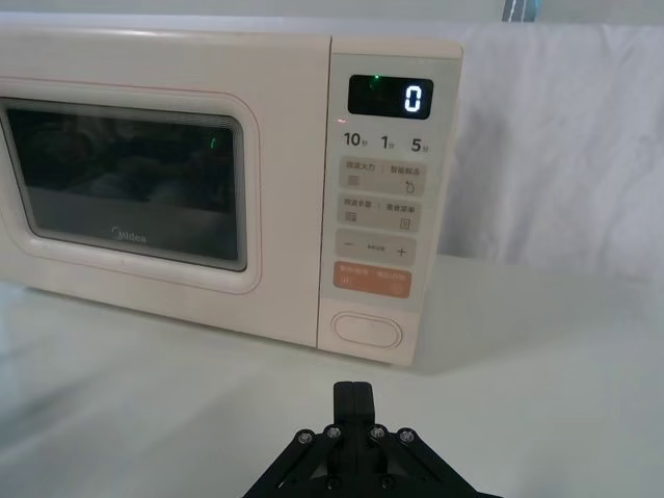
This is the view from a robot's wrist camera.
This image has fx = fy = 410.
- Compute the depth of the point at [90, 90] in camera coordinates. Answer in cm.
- roughly 30.9 cm
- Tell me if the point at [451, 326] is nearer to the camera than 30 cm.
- no
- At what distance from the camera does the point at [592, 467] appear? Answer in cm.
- roughly 27.4 cm
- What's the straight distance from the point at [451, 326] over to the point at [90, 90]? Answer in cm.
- roughly 37.8 cm
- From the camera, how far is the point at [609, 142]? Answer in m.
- roughly 0.549 m
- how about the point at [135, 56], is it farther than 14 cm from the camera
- yes
